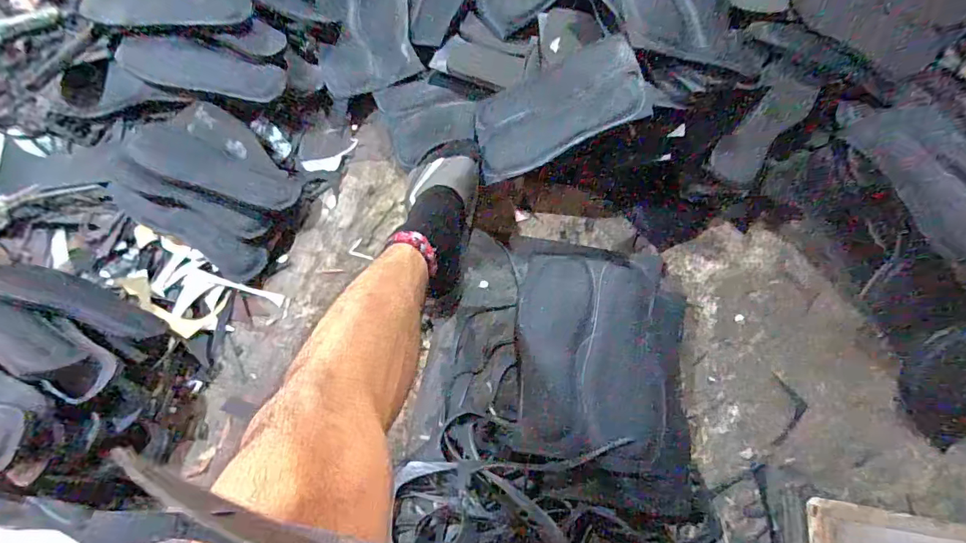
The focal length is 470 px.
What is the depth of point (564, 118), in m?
0.651
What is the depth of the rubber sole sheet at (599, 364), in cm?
58.4
